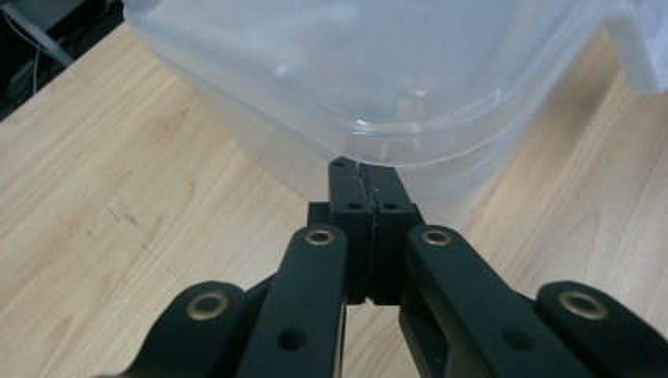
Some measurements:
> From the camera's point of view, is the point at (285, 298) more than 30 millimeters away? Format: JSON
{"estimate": true}
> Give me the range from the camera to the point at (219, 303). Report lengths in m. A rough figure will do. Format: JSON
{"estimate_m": 0.06}
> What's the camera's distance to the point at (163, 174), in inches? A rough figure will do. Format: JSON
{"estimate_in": 10}
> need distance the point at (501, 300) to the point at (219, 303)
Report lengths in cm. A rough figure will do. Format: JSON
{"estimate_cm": 5}
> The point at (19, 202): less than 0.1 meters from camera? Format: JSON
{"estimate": false}
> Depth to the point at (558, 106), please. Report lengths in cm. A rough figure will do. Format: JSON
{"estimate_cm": 22}
